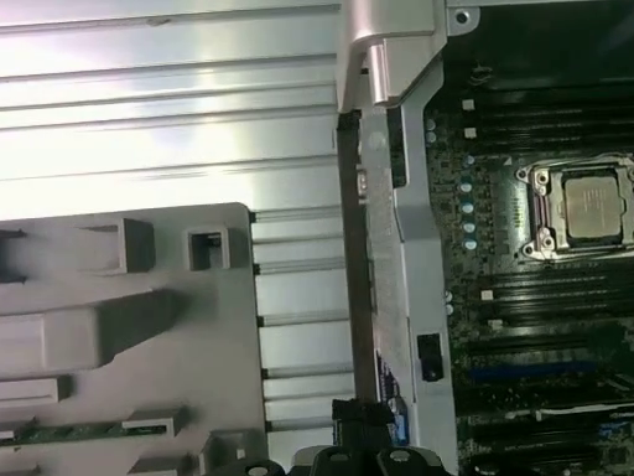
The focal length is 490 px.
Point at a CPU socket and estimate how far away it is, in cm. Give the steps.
Position in the image: (588, 215)
Endpoints: (582, 159), (591, 258)
Apparent size = √((591 - 582)² + (258 - 159)²) = 99 px
Physical size ≈ 7.3 cm
Depth = focal length · physical size / apparent size = 490 · 7.3 / 99 = 36.1 cm
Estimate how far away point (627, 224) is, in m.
0.355
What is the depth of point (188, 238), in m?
0.328
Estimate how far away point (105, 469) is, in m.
0.358
